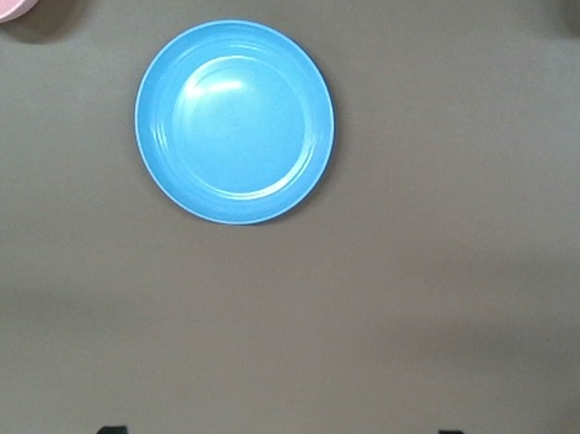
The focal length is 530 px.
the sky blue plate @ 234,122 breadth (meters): 0.200
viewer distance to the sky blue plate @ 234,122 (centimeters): 53.7
